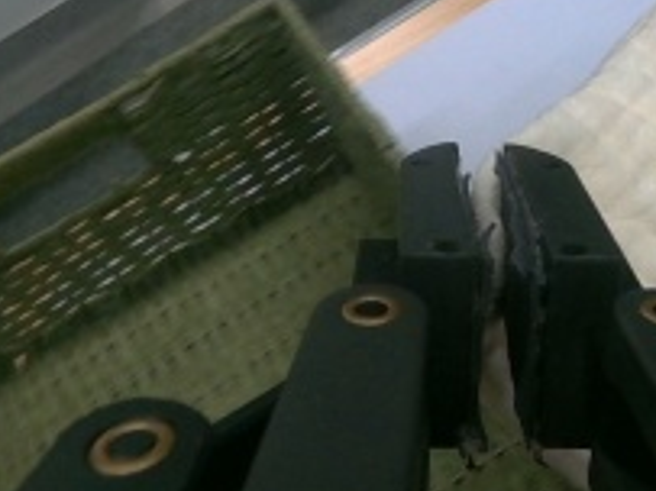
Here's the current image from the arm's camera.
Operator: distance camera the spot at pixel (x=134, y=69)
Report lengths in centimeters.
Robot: 154.3 cm
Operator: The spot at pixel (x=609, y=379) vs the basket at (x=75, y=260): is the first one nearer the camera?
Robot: Yes
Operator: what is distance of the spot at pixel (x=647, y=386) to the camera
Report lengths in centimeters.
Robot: 6.3 cm
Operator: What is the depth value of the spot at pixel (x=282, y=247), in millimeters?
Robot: 382 mm
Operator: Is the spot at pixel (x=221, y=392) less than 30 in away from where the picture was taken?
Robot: Yes
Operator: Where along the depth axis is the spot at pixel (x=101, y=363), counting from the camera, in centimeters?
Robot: 38.4 cm
